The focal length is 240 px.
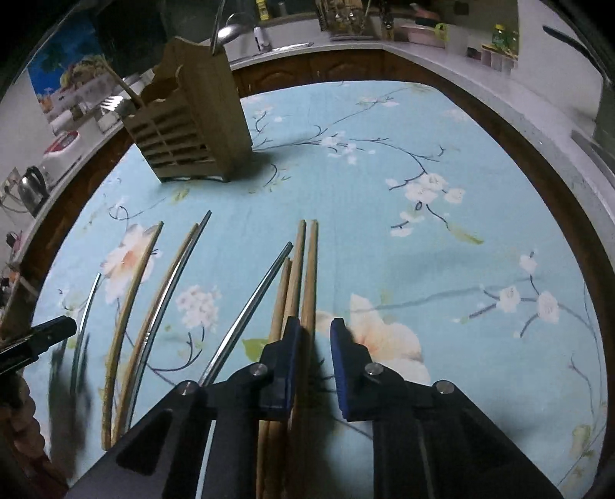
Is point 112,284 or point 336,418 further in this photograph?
point 112,284

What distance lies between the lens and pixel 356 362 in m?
0.089

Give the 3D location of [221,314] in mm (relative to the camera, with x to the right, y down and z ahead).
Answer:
(-60, 34, 145)

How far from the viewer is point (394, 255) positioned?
5.83 inches

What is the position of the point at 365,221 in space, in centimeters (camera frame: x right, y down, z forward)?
(3.8, -3.0, 16.7)

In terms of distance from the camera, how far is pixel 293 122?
29.1cm

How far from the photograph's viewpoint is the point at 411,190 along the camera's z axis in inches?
7.03

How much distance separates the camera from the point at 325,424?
0.330 feet

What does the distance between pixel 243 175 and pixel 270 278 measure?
0.136 meters

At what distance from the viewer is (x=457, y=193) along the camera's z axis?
17.0 centimetres

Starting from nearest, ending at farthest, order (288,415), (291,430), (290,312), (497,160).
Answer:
(288,415), (291,430), (290,312), (497,160)

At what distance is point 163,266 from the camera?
0.588 ft

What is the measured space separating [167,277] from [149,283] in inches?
0.89

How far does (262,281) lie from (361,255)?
67mm

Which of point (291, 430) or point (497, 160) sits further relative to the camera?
point (497, 160)

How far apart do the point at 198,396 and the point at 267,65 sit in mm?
1287

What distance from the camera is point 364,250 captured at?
0.154 meters

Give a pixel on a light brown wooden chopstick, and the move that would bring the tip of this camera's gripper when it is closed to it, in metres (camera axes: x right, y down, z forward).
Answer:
(310, 276), offset (-0.002, -0.028, 0.020)
